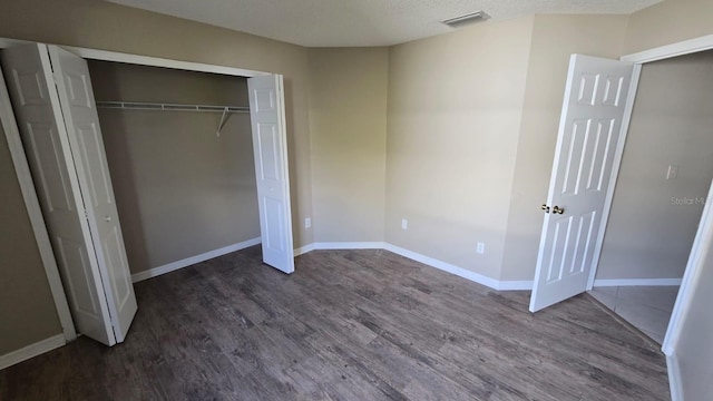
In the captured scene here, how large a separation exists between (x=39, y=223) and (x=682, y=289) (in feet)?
14.4

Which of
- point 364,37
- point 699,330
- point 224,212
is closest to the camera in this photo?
point 699,330

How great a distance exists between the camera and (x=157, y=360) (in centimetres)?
211

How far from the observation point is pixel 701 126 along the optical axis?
2.63 meters

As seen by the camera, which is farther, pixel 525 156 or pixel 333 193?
pixel 333 193

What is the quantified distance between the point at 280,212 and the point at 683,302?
3284 mm

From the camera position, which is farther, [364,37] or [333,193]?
[333,193]

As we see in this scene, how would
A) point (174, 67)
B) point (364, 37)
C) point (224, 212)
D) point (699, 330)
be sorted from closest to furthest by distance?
1. point (699, 330)
2. point (174, 67)
3. point (364, 37)
4. point (224, 212)

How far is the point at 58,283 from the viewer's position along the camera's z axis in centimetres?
216

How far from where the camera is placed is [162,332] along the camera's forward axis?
2385 mm

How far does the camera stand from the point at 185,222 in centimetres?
346

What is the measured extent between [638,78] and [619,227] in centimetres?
135

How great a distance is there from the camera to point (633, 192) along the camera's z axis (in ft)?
9.18

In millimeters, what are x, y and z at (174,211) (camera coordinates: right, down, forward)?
(-2042, 119, 3363)

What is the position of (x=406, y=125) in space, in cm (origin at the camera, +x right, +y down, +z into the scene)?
(57, -87, 345)

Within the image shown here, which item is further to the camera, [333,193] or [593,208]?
[333,193]

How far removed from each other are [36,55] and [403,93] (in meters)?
2.93

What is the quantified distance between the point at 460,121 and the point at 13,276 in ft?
12.2

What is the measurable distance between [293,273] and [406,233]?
1.44 m

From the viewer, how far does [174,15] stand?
2.44m

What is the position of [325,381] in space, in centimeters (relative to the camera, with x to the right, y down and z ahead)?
(-20, 118, 196)

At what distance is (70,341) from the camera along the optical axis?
7.43ft

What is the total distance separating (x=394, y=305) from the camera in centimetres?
277
